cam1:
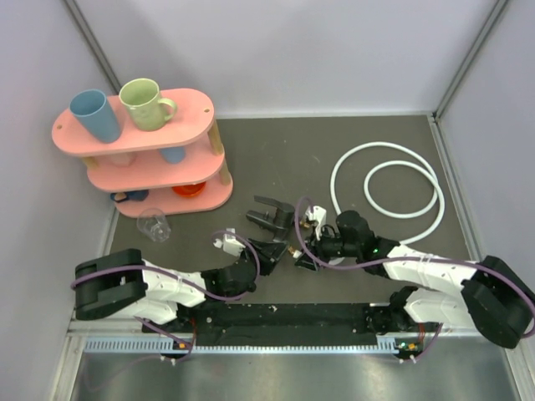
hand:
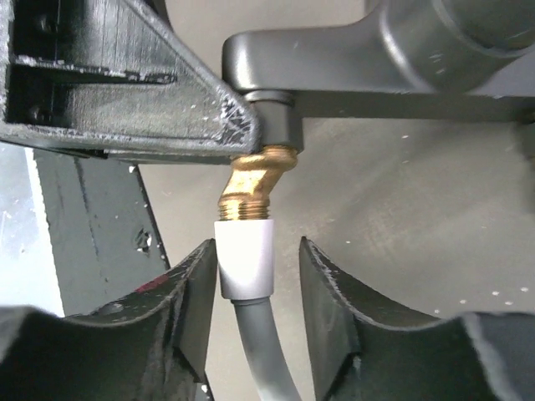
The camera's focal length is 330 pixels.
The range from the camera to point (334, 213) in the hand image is 208 millimetres.
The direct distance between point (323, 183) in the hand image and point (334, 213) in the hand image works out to 21 millimetres.
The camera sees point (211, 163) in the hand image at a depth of 145 millimetres.
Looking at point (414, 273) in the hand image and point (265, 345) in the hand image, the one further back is point (414, 273) in the hand image.
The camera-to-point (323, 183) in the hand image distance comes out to 214 millimetres.
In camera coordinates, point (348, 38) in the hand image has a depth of 117 millimetres.
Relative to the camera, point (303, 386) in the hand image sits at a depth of 198 millimetres.
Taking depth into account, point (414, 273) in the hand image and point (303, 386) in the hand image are 96 millimetres apart.
